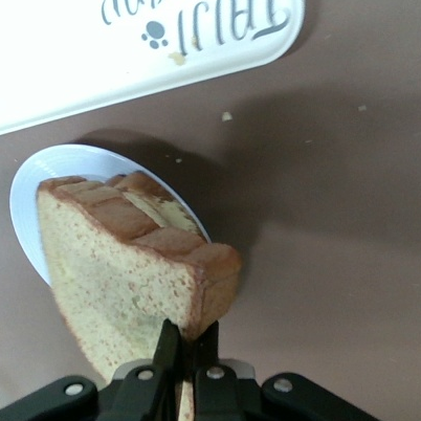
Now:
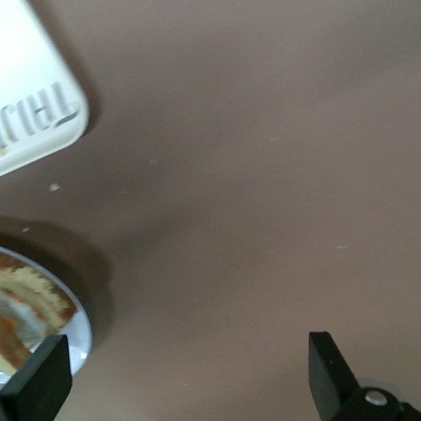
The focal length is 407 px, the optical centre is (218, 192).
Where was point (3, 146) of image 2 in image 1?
[185, 53]
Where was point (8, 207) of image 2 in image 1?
[169, 130]
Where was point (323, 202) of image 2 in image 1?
out of view
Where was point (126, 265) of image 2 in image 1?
[279, 231]
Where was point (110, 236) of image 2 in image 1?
[272, 191]
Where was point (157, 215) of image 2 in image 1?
[340, 180]
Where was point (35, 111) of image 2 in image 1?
[233, 14]
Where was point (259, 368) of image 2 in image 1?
[396, 401]
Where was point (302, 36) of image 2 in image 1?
out of view
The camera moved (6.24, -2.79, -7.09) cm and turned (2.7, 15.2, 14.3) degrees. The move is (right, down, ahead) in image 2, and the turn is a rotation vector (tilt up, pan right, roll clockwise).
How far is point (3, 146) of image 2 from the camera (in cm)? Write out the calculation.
Same point in image 1: (185, 53)
Lens distortion: small
Corrected for the turn = (185, 53) rotated by (-2.7, -15.2, -14.3) degrees = (40, 92)
Shift in y = 92 - 146 = -54 px
Pixels from centre = 92 - 192 = -100 px
Depth = (focal length * move down - pixels from centre * move ahead) / shift = (407 * (-2.79) - (-100) * (-7.09)) / (-54) = (-1135.53 - 709) / (-54) = -1844.53 / (-54) = 34.2 cm
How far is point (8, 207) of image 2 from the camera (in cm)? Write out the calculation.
Same point in image 1: (169, 130)
Lens distortion: small
Corrected for the turn = (169, 130) rotated by (-2.7, -15.2, -14.3) degrees = (42, 175)
Shift in x = 42 - 8 = 34 px
Pixels from centre = 42 - 218 = -176 px
Depth = (focal length * move right - pixels from centre * move ahead) / shift = (407 * 6.24 - (-176) * (-7.09)) / 34 = (2539.68 - 1247.84) / 34 = 1291.84 / 34 = 38.0 cm
